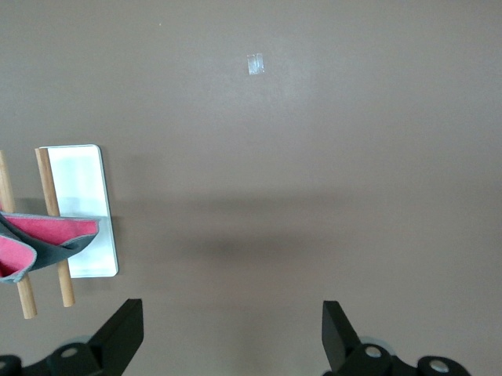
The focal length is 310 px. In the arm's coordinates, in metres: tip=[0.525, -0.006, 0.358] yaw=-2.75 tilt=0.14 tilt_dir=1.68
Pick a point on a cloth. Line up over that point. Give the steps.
Cloth: pixel (39, 239)
Going straight down, the gripper lands at: (255, 180)
Gap right in the picture: about -0.298 m
Gap up in the picture: about -0.056 m
Picture right, in the arm's axes = (cos(yaw), sin(yaw)) = (cos(-2.75), sin(-2.75)) = (-0.924, -0.382)
Picture up, in the arm's axes = (-sin(yaw), cos(yaw)) = (0.382, -0.924)
Move = gap right * picture right + gap up * picture up = -0.298 * (-0.924, -0.382) + (-0.056) * (0.382, -0.924) = (0.254, 0.166) m
Target = tip + move = (0.525, -0.006) + (0.254, 0.166) = (0.779, 0.160) m
Distance to move = sqrt(0.254^2 + 0.166^2) = 0.303 m
Lined up already (within 0.02 m)? 0.303 >= 0.02, so no
